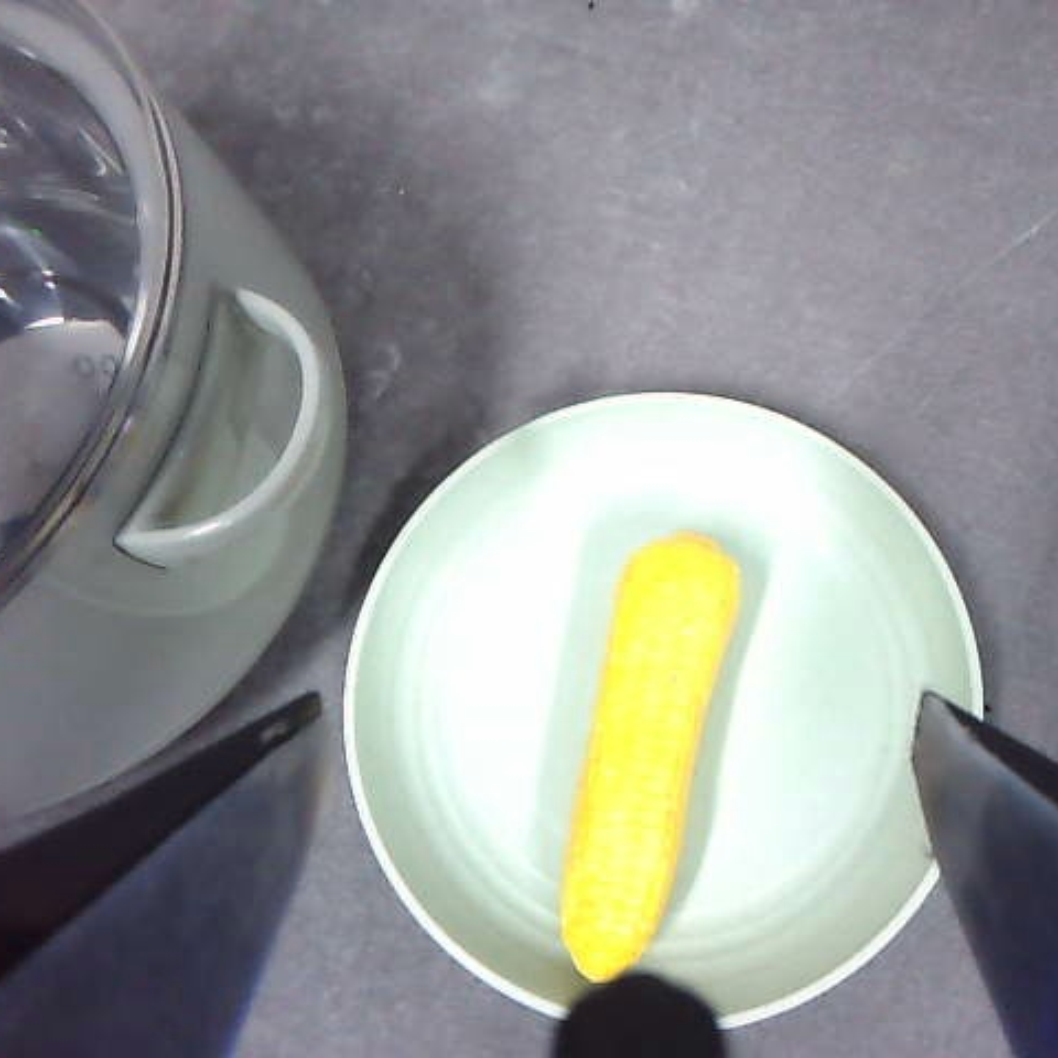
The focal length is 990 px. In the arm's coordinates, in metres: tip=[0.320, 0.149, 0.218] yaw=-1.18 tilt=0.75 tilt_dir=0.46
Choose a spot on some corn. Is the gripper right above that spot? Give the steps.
Corn: at (677, 594)
Where the gripper would land: (650, 828)
Error right in the picture ≈ 0.009 m
Error up in the picture ≈ 0.069 m
Picture right, in the arm's axes = (cos(yaw), sin(yaw)) = (cos(-1.18), sin(-1.18)) = (0.381, -0.925)
Picture up, in the arm's axes = (-sin(yaw), cos(yaw)) = (0.925, 0.381)
Move = error right × picture right + error up × picture up = 0.009 × (0.381, -0.925) + 0.069 × (0.925, 0.381) = (0.067, 0.018) m
Target = tip + move = (0.320, 0.149) + (0.067, 0.018) = (0.387, 0.167) m
Length of the move = √(0.067² + 0.018²) = 0.069 m
Lined up (within 0.02 m)? 0.069 ≥ 0.02, so no
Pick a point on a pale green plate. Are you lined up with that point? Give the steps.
Pale green plate: at (486, 616)
Where the gripper would land: (650, 828)
Error right in the picture ≈ -0.058 m
Error up in the picture ≈ 0.074 m
Picture right, in the arm's axes = (cos(yaw), sin(yaw)) = (cos(-1.18), sin(-1.18)) = (0.381, -0.925)
Picture up, in the arm's axes = (-sin(yaw), cos(yaw)) = (0.925, 0.381)
Move = error right × picture right + error up × picture up = -0.058 × (0.381, -0.925) + 0.074 × (0.925, 0.381) = (0.046, 0.082) m
Target = tip + move = (0.320, 0.149) + (0.046, 0.082) = (0.366, 0.231) m
Length of the move = √(0.046² + 0.082²) = 0.094 m
Lined up (within 0.02 m)? 0.094 ≥ 0.02, so no
